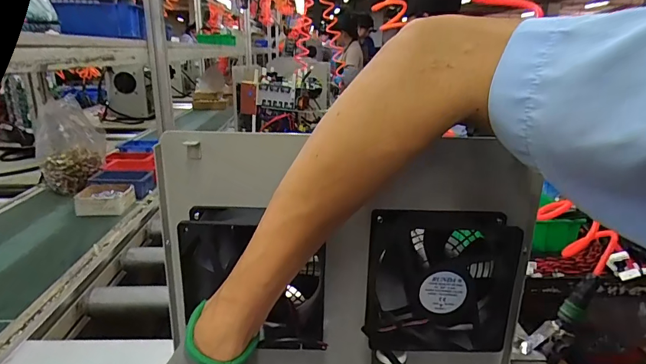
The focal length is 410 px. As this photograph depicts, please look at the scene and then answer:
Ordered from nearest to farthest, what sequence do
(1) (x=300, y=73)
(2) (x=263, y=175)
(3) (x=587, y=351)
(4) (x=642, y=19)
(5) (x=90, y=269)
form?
1. (4) (x=642, y=19)
2. (2) (x=263, y=175)
3. (5) (x=90, y=269)
4. (3) (x=587, y=351)
5. (1) (x=300, y=73)

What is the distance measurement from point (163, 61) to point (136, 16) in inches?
4.94

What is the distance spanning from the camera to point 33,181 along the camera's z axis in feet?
3.833

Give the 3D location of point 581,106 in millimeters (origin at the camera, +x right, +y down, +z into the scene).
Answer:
(133, -39, 212)

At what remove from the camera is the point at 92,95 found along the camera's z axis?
2.407 meters

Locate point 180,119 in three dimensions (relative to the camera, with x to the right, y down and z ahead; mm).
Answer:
(-837, -367, 2437)

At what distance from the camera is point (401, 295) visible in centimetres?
36.9

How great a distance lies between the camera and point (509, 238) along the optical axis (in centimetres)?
33.6

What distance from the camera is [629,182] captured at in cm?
21.4

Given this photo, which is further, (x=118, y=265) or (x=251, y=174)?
(x=118, y=265)

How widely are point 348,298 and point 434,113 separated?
235mm

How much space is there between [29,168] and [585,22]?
1410 mm

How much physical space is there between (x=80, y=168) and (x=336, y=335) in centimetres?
93.7

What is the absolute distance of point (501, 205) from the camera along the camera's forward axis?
1.184 ft

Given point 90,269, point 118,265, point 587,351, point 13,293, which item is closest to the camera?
point 13,293

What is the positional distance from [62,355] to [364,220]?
1.407 ft

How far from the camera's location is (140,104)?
6.788 feet

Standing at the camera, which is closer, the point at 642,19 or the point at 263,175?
the point at 642,19

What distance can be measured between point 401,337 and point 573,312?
0.327m

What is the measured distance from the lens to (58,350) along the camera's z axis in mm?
527

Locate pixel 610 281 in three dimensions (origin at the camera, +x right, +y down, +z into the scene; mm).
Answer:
(494, 171, 709)

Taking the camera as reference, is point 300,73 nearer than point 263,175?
No

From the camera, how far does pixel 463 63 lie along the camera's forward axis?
0.263m
